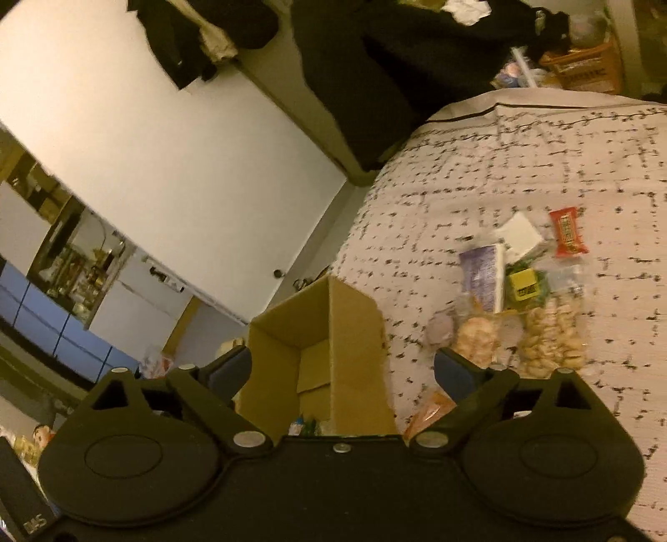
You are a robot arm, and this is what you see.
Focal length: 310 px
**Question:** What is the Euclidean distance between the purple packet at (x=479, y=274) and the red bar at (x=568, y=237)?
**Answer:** That's roughly 0.102 m.

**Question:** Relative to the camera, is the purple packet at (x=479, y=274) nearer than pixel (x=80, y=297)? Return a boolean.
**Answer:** true

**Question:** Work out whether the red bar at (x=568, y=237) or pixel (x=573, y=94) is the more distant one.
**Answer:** That would be pixel (x=573, y=94).

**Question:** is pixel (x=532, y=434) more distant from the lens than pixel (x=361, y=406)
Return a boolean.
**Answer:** false

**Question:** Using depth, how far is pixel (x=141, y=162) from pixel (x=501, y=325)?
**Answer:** Around 1.326 m, point to point.

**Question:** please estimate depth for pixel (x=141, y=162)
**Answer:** The camera is 1.018 m from pixel (x=141, y=162).

